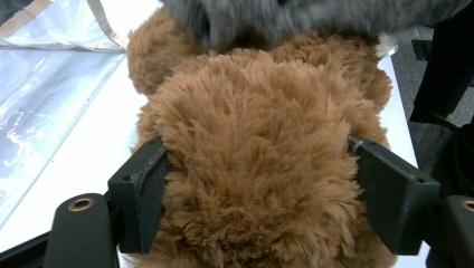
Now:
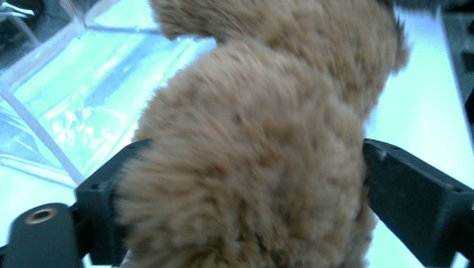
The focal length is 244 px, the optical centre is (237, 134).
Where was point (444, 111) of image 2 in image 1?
[389, 121]
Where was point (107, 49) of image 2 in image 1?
[23, 72]
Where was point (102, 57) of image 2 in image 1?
[15, 82]
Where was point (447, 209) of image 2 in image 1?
on the gripper
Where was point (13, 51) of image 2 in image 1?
out of view
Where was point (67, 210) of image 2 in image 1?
on the gripper
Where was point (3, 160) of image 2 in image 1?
out of view
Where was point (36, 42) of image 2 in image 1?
out of view
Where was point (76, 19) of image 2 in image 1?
out of view
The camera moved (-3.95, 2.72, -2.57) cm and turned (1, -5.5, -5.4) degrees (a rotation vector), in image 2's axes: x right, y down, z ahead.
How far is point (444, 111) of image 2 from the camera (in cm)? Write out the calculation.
Match in image 1: (389, 121)
Lens distortion: small
Without the rotation = (389, 121) rotated by (-1, 5.5, 5.4) degrees = (424, 141)
Disparity in y = 141 - 111 = 30 px
Pixels from centre = 141 - 134 = 7 px
Depth = (focal length * move down - pixels from centre * move ahead) / disparity = (244 * 2.72 - 7 * (-2.57)) / 30 = (663.68 - (-17.99)) / 30 = 681.67 / 30 = 22.7 cm
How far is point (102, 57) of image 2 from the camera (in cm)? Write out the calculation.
Match in image 1: (15, 82)
Lens distortion: small
Without the rotation = (15, 82) rotated by (-1, 5.5, 5.4) degrees = (60, 72)
Disparity in x = 60 - 102 = -42 px
Pixels from centre = 60 - 237 = -177 px
Depth = (focal length * move right - pixels from centre * move ahead) / disparity = (244 * (-3.95) - (-177) * (-2.57)) / (-42) = (-963.8 - 454.89) / (-42) = -1418.69 / (-42) = 33.8 cm
